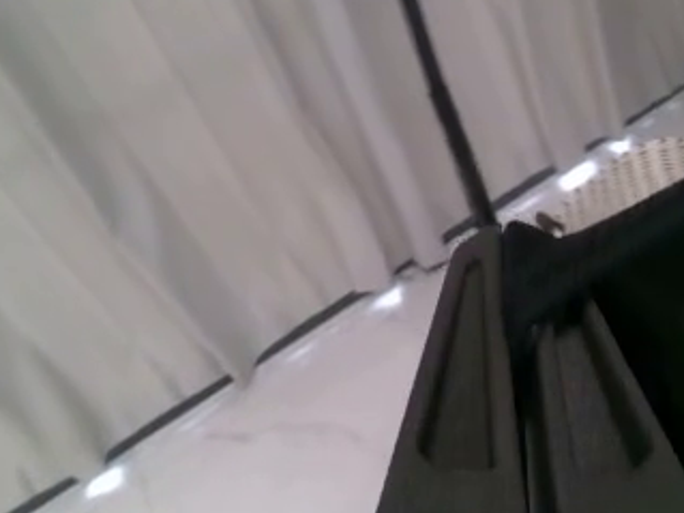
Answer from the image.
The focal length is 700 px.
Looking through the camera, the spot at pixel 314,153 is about 164 cm away.
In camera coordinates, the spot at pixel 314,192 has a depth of 169 cm.
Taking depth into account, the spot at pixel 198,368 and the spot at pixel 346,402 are 40 cm apart.
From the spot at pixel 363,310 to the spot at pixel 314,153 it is 42 cm.
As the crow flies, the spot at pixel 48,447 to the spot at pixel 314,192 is 82 cm.
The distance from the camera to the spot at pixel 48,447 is 163 cm.
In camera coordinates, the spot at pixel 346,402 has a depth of 155 cm.
